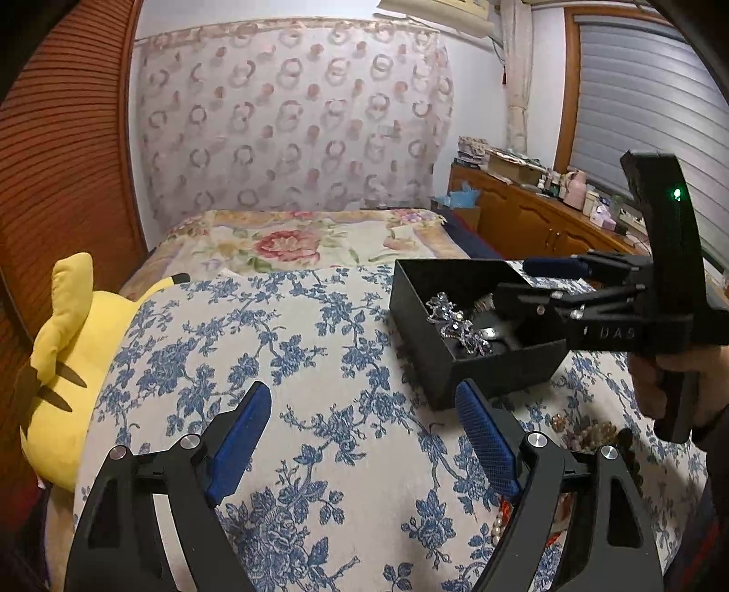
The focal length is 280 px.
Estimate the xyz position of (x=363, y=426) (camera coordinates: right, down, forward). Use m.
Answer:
(-0.001, 0.080, 0.180)

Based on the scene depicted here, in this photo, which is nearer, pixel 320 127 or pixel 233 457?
pixel 233 457

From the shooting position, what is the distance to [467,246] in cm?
115.6

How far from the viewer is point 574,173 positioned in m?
1.183

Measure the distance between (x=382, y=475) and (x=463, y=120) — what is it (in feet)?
8.083

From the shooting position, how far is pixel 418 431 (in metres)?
0.178

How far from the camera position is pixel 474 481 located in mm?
147

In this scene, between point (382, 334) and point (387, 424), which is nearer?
point (387, 424)

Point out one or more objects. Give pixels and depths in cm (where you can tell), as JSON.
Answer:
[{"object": "yellow plush toy", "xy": [69, 364]}, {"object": "blue-flowered cloth", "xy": [296, 364], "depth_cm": 22.0}, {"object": "box", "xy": [483, 369], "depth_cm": 16.8}]

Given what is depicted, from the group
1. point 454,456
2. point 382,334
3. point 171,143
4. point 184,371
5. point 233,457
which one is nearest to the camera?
point 233,457

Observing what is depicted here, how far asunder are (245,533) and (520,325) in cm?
28.9

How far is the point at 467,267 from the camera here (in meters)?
0.271

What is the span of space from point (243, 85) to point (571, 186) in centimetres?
217.5

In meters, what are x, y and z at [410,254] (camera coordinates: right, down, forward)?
(0.174, -0.208, 1.037)

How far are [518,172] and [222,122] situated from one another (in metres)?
1.961

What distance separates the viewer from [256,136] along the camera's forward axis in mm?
1536

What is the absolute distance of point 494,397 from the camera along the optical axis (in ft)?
0.665

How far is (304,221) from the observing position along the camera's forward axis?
4.041 ft
